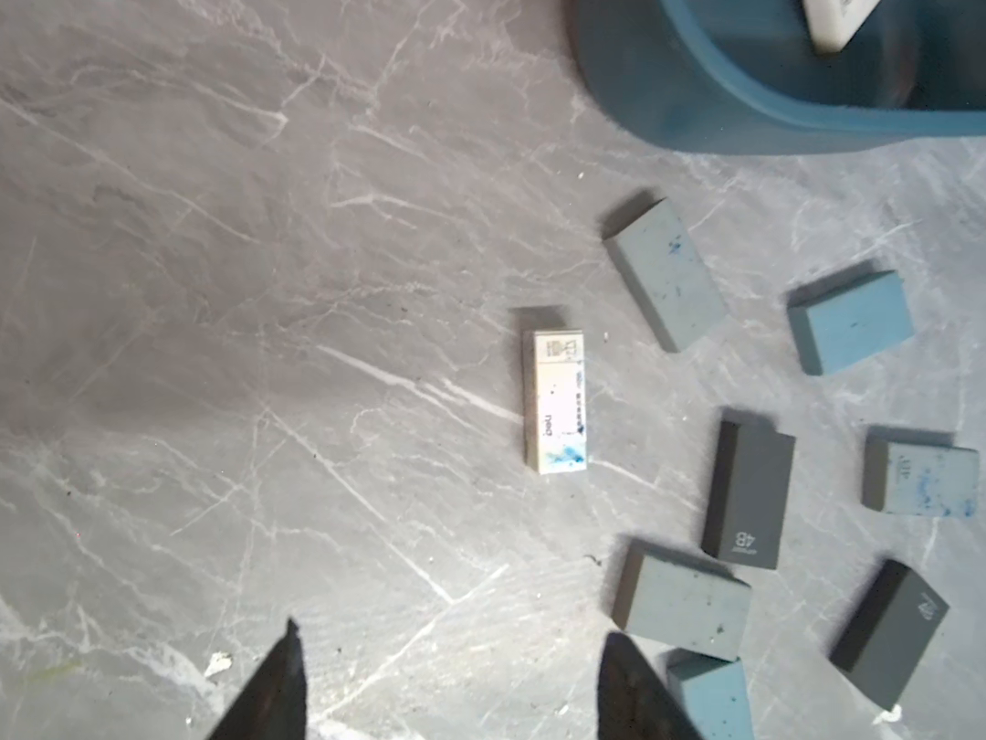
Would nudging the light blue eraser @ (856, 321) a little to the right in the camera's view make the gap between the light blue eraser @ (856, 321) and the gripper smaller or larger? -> Larger.
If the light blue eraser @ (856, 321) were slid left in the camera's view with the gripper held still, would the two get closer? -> Yes.
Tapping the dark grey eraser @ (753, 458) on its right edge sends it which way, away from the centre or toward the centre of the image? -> Toward the centre.
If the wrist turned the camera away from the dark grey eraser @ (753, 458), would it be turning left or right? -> Left.
